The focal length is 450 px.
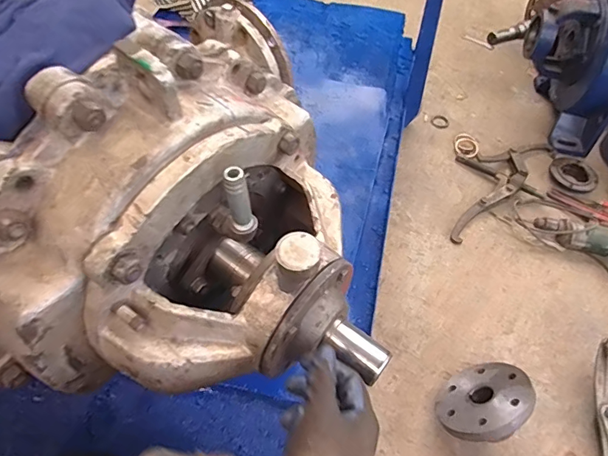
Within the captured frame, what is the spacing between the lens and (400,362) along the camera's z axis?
3.116ft

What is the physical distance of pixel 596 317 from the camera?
3.363ft

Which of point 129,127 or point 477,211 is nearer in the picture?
point 129,127

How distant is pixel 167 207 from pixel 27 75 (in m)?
0.17

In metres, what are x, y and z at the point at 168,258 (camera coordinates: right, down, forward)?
(-0.141, 0.032, 0.483)

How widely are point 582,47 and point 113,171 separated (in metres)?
1.42

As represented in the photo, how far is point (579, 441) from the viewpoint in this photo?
2.790ft

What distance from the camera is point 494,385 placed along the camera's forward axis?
0.84 m

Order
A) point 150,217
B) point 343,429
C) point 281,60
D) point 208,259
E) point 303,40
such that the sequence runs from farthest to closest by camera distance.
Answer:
point 303,40 > point 281,60 > point 208,259 > point 150,217 > point 343,429

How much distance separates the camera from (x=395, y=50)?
1313 mm

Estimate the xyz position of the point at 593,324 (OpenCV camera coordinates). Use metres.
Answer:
(0.689, 0.230, 1.014)

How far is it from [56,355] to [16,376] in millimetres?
105

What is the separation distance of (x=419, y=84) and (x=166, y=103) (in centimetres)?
89.7

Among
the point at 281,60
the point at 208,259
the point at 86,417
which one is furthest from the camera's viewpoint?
the point at 281,60

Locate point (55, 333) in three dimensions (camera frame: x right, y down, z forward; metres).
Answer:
(-0.231, 0.099, 0.439)

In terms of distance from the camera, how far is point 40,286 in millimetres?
420

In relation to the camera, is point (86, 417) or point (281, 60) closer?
point (86, 417)

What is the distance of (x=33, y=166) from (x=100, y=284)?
11.9cm

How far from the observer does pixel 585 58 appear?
1266mm

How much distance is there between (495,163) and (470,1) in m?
1.16

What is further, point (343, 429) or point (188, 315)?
point (188, 315)

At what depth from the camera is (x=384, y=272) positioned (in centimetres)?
109.3

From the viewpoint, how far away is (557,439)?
0.86 metres
